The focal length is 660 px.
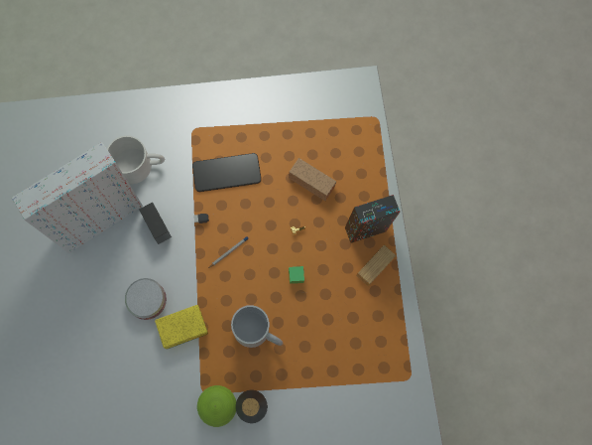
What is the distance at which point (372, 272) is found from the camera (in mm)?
1443

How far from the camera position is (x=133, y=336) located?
1.413 metres

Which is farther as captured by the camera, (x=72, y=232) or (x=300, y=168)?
(x=300, y=168)

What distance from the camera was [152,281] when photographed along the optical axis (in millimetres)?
1410

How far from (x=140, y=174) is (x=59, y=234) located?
23.2cm

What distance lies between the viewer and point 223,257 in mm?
1460

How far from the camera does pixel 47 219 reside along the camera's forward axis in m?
1.231

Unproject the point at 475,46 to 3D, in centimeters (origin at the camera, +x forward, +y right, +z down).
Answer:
(256.7, 68.6, -67.4)

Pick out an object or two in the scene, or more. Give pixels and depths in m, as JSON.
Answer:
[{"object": "block", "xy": [376, 265], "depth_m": 1.447}, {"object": "can", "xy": [145, 299], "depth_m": 1.399}, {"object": "sponge", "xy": [180, 327], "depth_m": 1.385}, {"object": "box", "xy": [155, 222], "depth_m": 1.423}]

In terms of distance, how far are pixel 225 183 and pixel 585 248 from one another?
147.0cm

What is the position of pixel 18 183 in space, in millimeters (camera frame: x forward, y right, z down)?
(1487, -636, -89)

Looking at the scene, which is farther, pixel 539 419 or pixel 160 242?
pixel 539 419

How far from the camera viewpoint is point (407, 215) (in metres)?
2.383

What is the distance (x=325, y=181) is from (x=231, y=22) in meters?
1.315

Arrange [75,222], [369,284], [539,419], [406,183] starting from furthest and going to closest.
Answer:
[406,183] → [539,419] → [369,284] → [75,222]

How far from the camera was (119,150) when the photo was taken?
4.912 ft

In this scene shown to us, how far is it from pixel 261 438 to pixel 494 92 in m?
1.682

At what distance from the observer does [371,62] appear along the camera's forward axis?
2532mm
